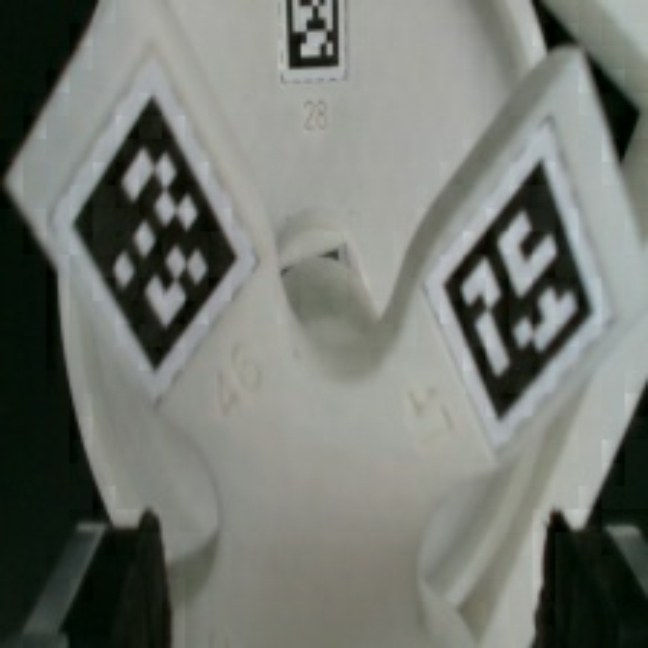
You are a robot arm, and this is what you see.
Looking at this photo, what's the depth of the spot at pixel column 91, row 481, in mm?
207

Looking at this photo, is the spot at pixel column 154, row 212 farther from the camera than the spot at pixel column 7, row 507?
no

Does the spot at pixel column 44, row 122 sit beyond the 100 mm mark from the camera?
no

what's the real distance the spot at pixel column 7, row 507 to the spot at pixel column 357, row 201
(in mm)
176

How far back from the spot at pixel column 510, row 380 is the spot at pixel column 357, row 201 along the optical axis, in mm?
105

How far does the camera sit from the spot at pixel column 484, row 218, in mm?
79

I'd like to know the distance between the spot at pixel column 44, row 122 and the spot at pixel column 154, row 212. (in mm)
18

